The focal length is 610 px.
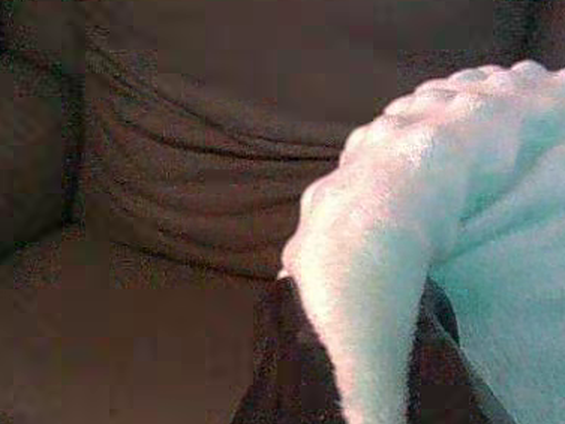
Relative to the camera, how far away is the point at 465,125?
11.2 centimetres

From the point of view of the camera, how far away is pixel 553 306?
110mm

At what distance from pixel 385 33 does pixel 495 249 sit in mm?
562

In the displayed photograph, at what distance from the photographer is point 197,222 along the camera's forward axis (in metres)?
0.732

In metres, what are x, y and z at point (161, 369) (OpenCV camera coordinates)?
(-0.121, 0.156, 0.595)

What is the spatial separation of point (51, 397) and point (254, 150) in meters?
0.336

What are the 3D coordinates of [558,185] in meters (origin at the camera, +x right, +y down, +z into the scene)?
(0.053, -0.005, 0.115)

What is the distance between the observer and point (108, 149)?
0.769 meters

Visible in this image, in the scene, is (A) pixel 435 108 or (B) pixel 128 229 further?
(B) pixel 128 229

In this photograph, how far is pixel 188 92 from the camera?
71.5 cm

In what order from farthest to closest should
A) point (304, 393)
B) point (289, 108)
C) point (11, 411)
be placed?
point (289, 108), point (11, 411), point (304, 393)

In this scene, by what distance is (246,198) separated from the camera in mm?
712

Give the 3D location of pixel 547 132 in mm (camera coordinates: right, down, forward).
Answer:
(52, -16, 118)

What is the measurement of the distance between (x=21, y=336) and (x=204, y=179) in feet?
0.860

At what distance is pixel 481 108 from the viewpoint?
0.117m

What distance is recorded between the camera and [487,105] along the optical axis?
0.118 m

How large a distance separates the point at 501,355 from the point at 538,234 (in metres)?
0.025

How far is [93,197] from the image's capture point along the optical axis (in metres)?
0.797

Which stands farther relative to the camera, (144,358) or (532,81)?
(144,358)

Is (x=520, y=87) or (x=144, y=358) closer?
(x=520, y=87)

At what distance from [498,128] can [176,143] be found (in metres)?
0.638

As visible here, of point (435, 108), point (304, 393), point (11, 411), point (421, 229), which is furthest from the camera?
point (11, 411)

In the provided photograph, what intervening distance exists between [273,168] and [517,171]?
59.0 centimetres
